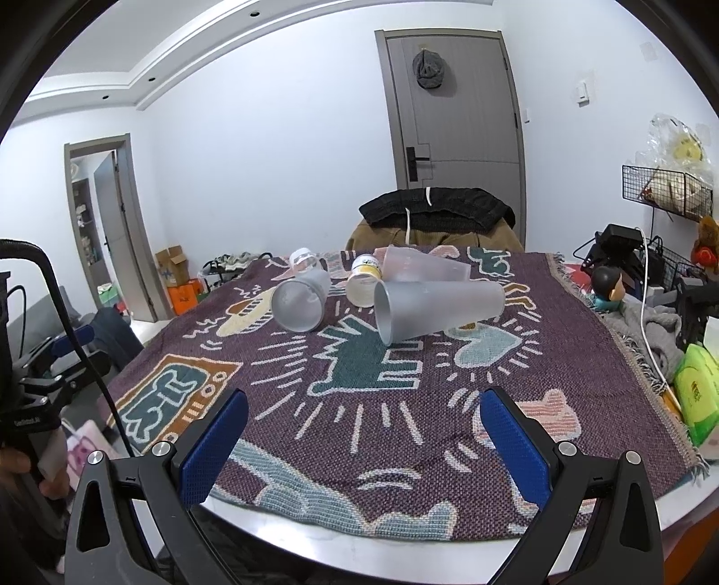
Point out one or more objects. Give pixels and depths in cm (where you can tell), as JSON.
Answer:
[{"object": "green packet", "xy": [697, 392]}, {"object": "white jar", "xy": [306, 259], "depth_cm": 59.2}, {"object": "yellow-labelled paper cup", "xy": [364, 279], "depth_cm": 46.1}, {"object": "frosted grey cup", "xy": [299, 304], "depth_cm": 42.2}, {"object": "clear cup", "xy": [423, 266]}]

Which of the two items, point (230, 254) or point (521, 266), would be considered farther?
point (230, 254)

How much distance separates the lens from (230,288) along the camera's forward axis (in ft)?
2.01

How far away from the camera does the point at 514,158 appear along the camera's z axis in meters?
1.44

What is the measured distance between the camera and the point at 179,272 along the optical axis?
226.5 centimetres

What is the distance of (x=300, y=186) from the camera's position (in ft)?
6.02

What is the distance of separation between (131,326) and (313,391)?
11.465 feet

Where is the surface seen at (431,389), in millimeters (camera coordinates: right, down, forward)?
(71, 85, 280)

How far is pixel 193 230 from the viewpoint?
2163 mm

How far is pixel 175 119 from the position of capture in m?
1.63

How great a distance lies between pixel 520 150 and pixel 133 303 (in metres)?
4.07

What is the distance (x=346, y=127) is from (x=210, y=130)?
1.18 meters

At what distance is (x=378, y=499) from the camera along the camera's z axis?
182 mm

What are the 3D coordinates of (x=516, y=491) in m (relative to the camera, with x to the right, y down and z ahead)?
(0.121, 0.144, 0.161)

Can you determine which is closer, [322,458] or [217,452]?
[217,452]

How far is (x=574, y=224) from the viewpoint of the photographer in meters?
0.96

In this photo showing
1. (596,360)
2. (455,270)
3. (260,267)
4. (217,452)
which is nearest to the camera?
(217,452)

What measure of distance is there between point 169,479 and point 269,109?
2.24m
